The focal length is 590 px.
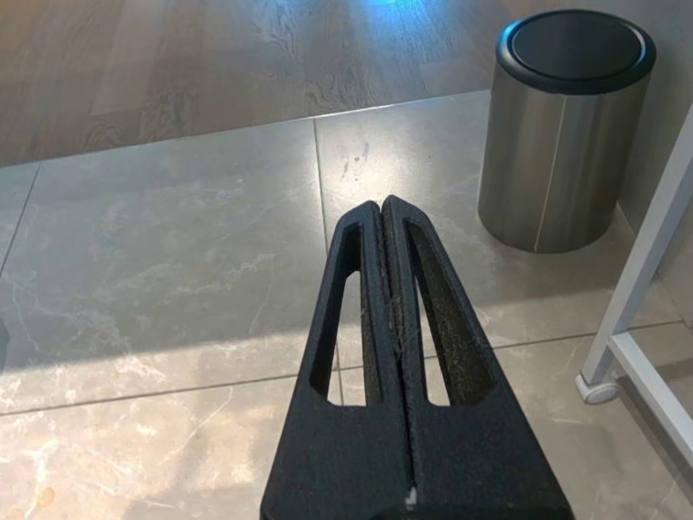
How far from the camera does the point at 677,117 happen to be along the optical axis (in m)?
0.789

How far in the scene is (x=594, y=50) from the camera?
79.1 centimetres

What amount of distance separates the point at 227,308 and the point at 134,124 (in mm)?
579

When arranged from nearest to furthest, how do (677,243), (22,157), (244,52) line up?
(677,243) → (22,157) → (244,52)

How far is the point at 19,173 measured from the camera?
1222 mm

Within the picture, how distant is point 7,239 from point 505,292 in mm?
908

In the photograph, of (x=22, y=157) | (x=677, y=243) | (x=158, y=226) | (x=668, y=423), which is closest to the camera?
(x=668, y=423)

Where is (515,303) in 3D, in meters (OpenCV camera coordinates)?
(0.253, 0.066, 0.893)

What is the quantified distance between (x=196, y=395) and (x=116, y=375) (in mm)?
137

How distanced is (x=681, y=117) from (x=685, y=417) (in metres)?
0.402

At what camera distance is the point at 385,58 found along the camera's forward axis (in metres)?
1.342

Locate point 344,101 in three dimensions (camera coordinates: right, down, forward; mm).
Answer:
(-5, -339, 1256)

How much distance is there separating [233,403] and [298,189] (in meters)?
0.431

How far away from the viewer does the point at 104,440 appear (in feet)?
2.727

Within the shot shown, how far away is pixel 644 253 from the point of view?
1.864ft

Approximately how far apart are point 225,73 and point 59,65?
46.4 centimetres

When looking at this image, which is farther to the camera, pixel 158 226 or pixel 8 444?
pixel 158 226

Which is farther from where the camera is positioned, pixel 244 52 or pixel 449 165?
pixel 244 52

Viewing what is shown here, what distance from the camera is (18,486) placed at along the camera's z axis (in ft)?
2.636

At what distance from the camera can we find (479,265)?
3.094ft

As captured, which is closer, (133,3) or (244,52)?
(244,52)

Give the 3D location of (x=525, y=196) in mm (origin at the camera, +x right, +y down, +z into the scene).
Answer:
(269, -95, 890)

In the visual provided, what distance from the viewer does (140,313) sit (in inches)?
37.94
